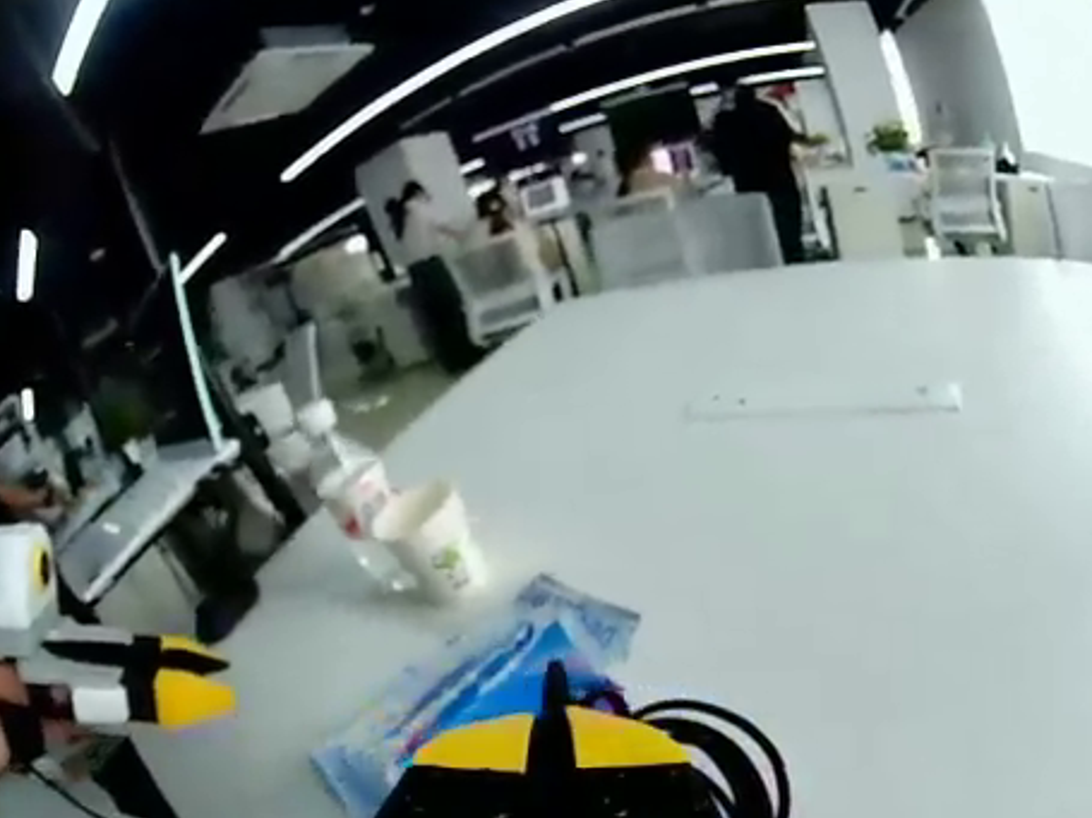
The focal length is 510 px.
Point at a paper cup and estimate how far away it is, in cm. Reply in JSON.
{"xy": [426, 528], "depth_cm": 36.1}
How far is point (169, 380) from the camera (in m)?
0.53
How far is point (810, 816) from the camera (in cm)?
17.4
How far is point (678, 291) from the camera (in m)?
0.94
